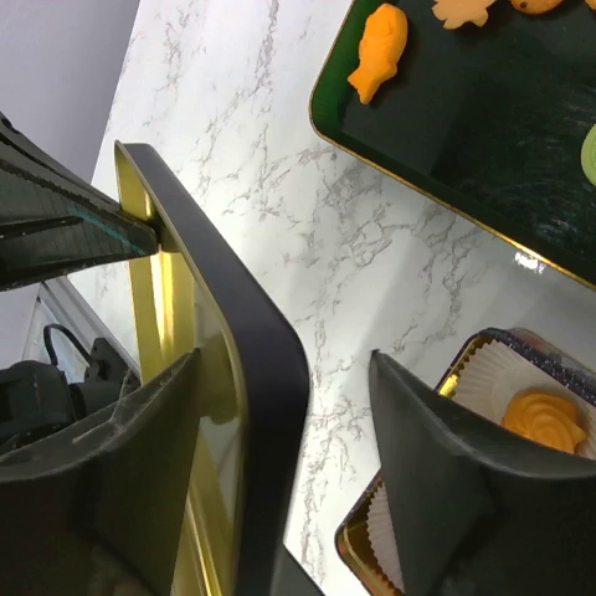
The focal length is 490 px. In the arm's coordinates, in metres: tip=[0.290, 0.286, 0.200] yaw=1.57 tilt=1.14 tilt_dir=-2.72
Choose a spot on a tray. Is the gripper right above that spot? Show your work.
Tray: at (482, 121)
Going straight down, the gripper lands at: (468, 358)
Offset right in the image: about 0.003 m
Offset up in the image: about 0.144 m
Image right, in the arm's axes = (cos(yaw), sin(yaw)) = (cos(1.57), sin(1.57)) = (0.001, 1.000)
Image up, in the arm's axes = (-sin(yaw), cos(yaw)) = (-1.000, 0.001)
Move = offset right * image right + offset up * image up = 0.003 * (0.001, 1.000) + 0.144 * (-1.000, 0.001) = (-0.144, 0.003) m
Goal = tip + move = (0.290, 0.286) + (-0.144, 0.003) = (0.146, 0.289) m
Distance to move = sqrt((-0.144)^2 + 0.003^2) = 0.144 m
Lined up (within 0.02 m)? 0.144 >= 0.02, so no
